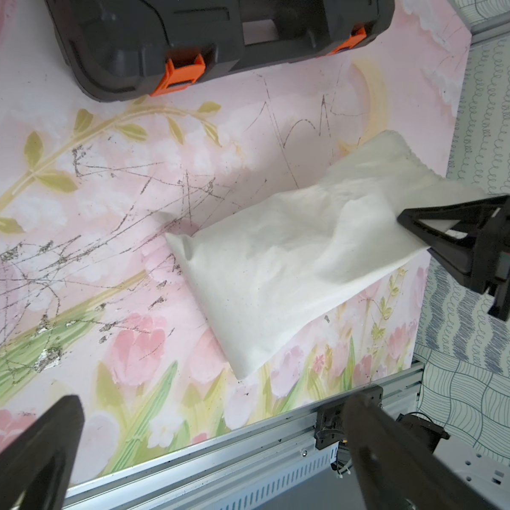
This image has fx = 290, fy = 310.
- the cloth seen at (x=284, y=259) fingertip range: 20 centimetres.
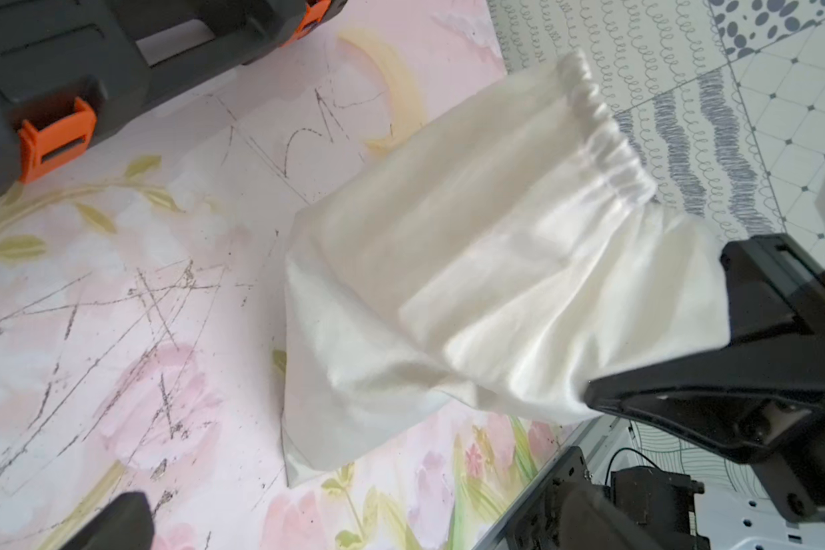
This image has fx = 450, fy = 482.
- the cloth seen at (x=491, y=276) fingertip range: 11 centimetres.
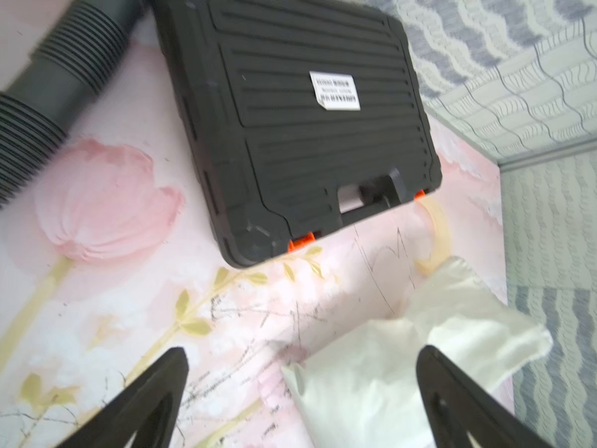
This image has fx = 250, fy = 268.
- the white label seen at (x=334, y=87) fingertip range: 29 centimetres.
